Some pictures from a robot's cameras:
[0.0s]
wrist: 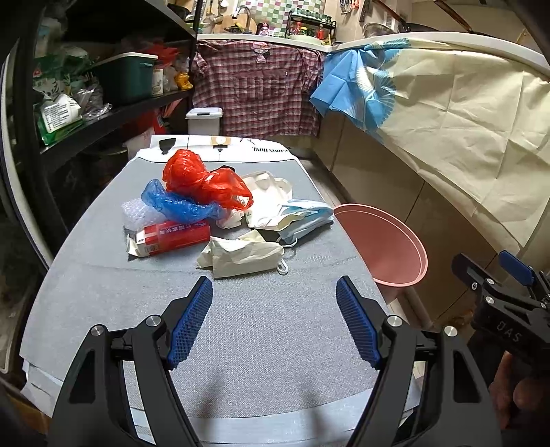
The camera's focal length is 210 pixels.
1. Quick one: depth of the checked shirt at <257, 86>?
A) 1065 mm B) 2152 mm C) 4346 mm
A) 1065 mm
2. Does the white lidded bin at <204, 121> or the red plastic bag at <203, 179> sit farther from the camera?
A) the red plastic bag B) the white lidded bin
B) the white lidded bin
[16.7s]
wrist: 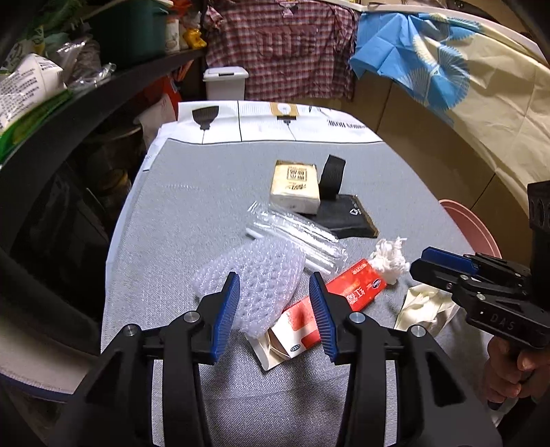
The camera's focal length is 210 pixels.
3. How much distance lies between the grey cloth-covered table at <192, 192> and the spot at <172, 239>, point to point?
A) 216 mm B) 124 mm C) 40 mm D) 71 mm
D) 71 mm
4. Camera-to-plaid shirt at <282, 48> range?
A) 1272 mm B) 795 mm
B) 795 mm
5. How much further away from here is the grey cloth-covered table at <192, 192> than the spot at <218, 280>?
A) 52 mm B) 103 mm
B) 103 mm
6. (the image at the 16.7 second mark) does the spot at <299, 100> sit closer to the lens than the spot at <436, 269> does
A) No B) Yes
A) No
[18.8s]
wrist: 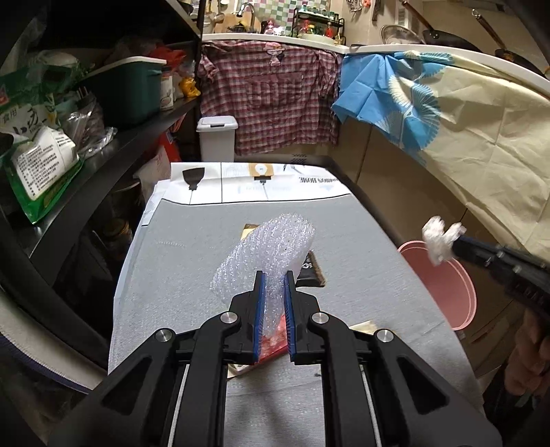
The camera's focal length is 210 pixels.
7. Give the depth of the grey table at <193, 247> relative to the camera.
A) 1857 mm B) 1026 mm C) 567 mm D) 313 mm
D) 313 mm
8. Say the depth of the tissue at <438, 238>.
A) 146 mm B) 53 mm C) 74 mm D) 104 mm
A) 146 mm
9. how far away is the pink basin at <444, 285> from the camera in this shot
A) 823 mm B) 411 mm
B) 411 mm
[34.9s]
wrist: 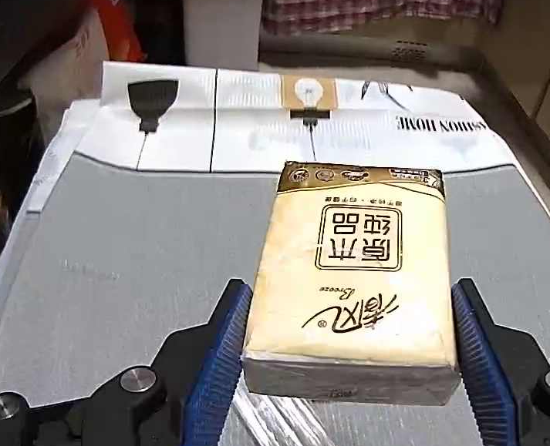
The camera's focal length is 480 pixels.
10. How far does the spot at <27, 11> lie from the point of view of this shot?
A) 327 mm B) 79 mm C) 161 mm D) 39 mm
A) 327 mm
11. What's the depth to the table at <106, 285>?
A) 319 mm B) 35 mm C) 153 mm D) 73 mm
A) 319 mm
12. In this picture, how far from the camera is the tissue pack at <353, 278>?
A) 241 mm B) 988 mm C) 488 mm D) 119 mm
D) 119 mm
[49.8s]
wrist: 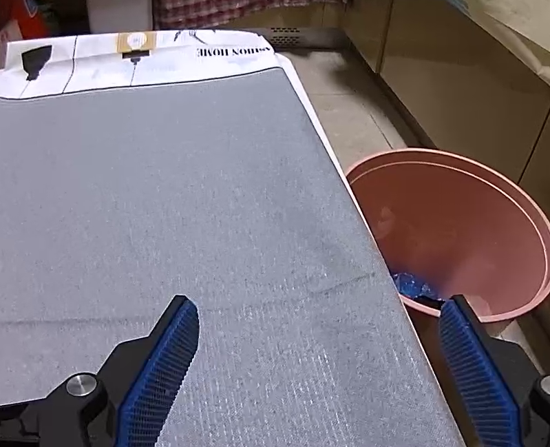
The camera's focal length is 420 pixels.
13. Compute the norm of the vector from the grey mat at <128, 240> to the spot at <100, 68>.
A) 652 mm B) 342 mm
B) 342 mm
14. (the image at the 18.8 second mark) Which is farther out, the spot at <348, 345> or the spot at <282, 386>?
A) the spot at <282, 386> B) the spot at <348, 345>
A) the spot at <282, 386>
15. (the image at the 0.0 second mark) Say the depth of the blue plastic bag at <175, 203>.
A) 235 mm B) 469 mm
A) 235 mm
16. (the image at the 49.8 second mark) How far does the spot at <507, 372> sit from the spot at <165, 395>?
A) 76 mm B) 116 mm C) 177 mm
A) 76 mm
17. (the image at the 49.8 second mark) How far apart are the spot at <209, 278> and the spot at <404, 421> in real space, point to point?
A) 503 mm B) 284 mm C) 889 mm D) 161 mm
D) 161 mm
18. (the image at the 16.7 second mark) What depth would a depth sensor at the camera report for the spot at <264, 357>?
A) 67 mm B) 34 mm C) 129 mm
C) 129 mm
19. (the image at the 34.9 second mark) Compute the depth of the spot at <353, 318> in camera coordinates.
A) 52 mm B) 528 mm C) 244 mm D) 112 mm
D) 112 mm
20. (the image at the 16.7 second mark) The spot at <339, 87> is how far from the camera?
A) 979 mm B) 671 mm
A) 979 mm
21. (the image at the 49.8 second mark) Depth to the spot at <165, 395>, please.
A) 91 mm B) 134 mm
A) 91 mm
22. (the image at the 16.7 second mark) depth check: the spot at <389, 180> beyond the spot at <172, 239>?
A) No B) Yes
B) Yes
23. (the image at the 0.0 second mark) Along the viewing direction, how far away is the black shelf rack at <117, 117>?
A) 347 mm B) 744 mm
A) 347 mm
